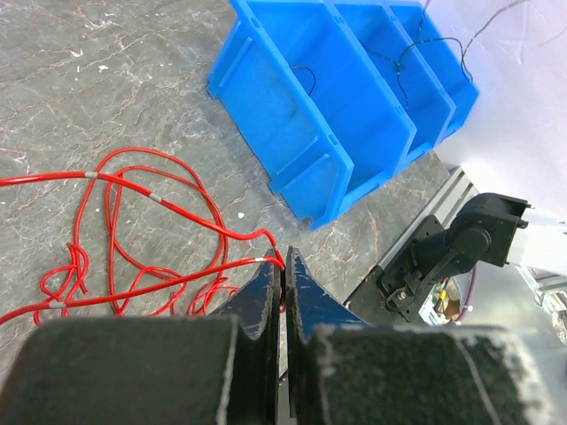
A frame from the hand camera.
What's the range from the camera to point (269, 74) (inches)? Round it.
14 in
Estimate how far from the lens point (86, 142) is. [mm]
309 mm
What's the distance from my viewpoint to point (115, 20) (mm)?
376 mm
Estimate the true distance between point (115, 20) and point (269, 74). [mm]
189 mm
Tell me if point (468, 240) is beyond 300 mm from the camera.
Yes
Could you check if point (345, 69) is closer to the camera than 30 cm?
No
